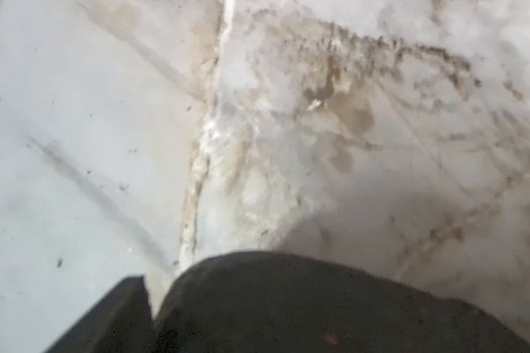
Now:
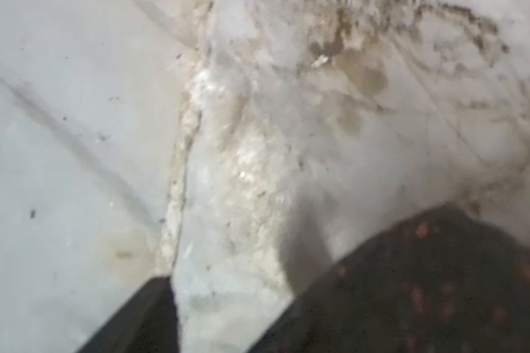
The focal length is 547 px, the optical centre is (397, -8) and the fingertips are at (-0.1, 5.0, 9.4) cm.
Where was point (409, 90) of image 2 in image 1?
[393, 126]
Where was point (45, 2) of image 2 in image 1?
[72, 67]
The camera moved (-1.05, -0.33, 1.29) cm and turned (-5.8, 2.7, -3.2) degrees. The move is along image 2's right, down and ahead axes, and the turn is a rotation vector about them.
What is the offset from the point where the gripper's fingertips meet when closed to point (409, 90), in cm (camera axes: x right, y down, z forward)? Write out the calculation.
In image 1: (393, 126)
Lens distortion: small
Without the rotation = (393, 126) rotated by (5.8, -2.7, 3.2) degrees = (362, 68)
Shift in x = 362 − 409 = -47 px
Pixels from centre = 362 − 397 = -35 px
Depth = (focal length × move right − pixels from centre × move ahead) ÷ shift = (547 × (-1.05) − (-35) × 1.29) ÷ (-47) = (-574.35 − (-45.15)) ÷ (-47) = -529.2 ÷ (-47) = 11.3 cm
Right of the camera = (x − centre x) × depth ÷ focal length = (409 − 397) × 11.3 ÷ 547 = 0.2 cm
Down from the camera = (y − centre y) × depth ÷ focal length = (90 − (-8)) × 11.3 ÷ 547 = 2.0 cm
From the fingertips = (right, down, depth) − fingertips = (0.2, 2.0, 11.3) − (-0.1, 5.0, 9.4) = (0.3, -3.0, 1.9) cm
If I closed now, would that point be between the fingertips? no
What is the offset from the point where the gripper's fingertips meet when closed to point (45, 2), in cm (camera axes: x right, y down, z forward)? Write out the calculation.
In image 1: (72, 67)
Lens distortion: small
Without the rotation = (72, 67) rotated by (5.8, -2.7, 3.2) degrees = (36, -7)
Shift in x = 36 − 45 = -9 px, too small to triangulate
Estimated depth ≈ 13.8 cm
Right of the camera = (x − centre x) × depth ÷ focal length = (45 − 397) × 13.8 ÷ 547 = -8.9 cm
Down from the camera = (y − centre y) × depth ÷ focal length = (2 − (-8)) × 13.8 ÷ 547 = 0.3 cm
From the fingertips = (right, down, depth) − fingertips = (-8.9, 0.3, 13.8) − (-0.1, 5.0, 9.4) = (-8.8, -4.7, 4.4) cm
If I closed now, would that point be between the fingertips? no
